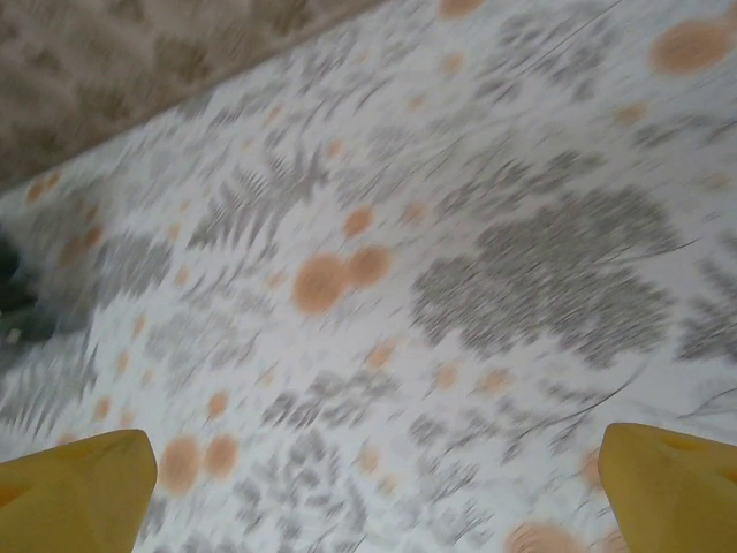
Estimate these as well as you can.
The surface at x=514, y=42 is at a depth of 334 millimeters.
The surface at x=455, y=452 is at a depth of 251 millimeters.
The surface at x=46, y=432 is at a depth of 425 millimeters.
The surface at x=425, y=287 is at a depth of 296 millimeters.
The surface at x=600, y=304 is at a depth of 243 millimeters.
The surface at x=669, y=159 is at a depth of 253 millimeters.
